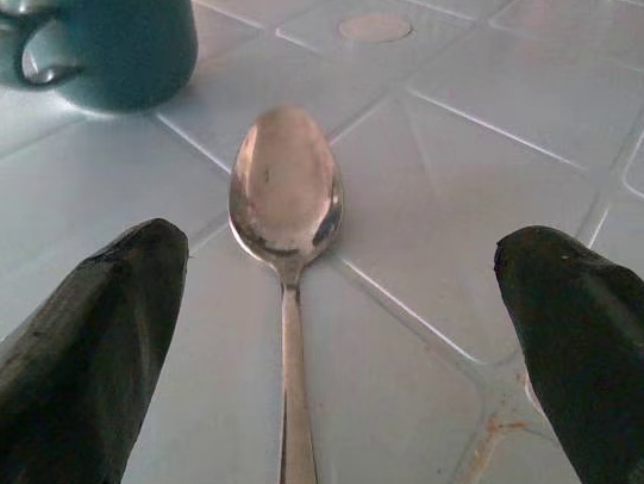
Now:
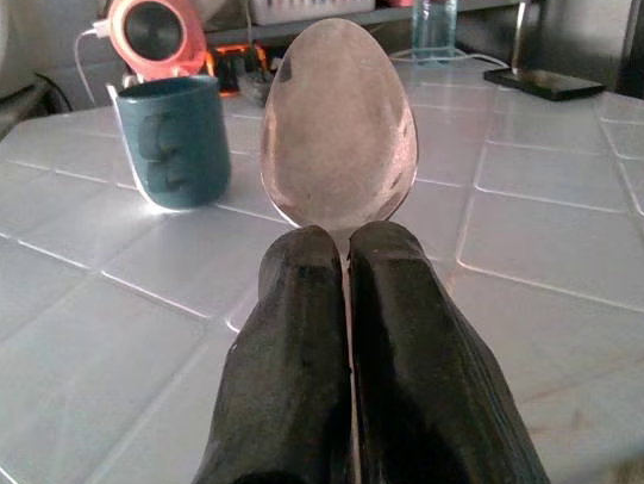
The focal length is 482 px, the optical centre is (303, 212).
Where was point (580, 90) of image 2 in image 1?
out of view
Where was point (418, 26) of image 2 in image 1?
out of view
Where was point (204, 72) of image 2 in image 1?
out of view
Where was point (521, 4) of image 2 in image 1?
out of view
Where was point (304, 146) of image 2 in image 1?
moved
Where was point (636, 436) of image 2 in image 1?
out of view
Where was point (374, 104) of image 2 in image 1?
moved
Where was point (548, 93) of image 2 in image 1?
out of view
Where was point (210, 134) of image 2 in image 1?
out of view
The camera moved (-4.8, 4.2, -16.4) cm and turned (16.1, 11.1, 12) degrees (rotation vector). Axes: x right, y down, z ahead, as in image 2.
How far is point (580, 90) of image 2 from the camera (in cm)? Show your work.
Match in image 1: out of view, so can't triangulate
Estimated depth: about 55.9 cm
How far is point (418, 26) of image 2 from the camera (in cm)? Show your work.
Match in image 1: out of view, so can't triangulate
Estimated depth: about 77.1 cm
